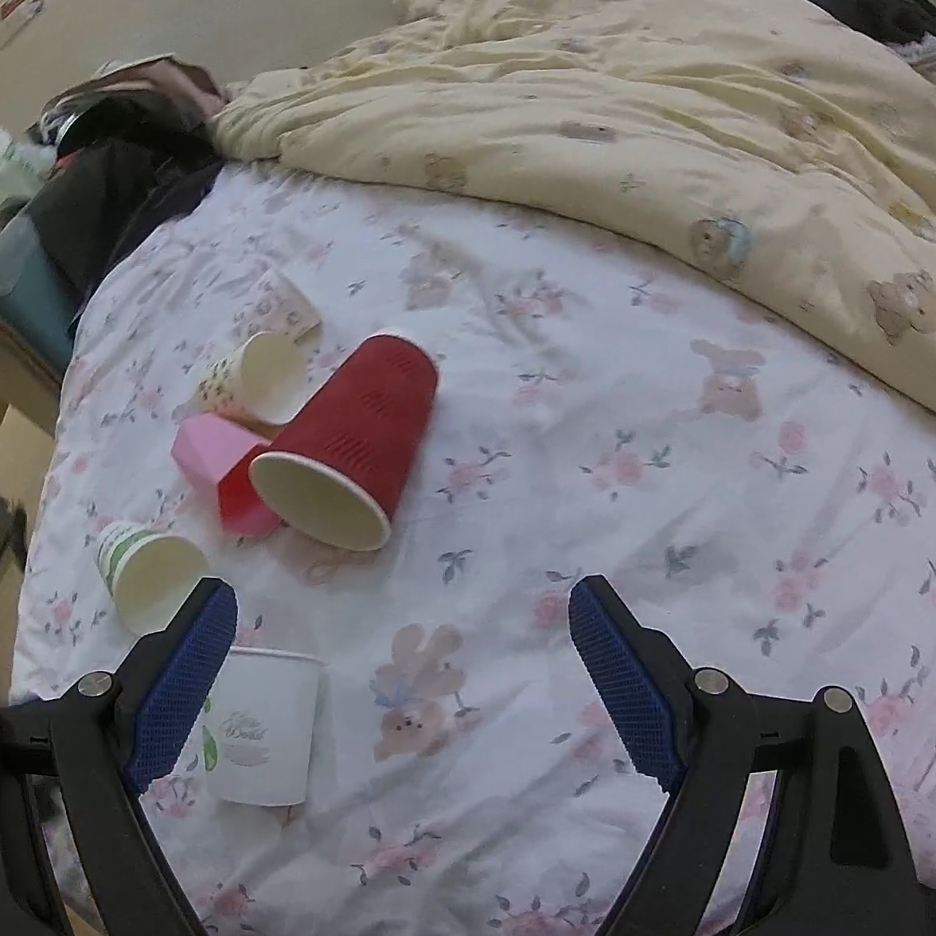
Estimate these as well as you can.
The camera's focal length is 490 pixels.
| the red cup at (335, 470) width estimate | 7.2 centimetres |
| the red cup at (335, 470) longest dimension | 13.2 centimetres |
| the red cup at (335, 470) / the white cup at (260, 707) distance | 12.5 centimetres |
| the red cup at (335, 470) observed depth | 23.9 centimetres |
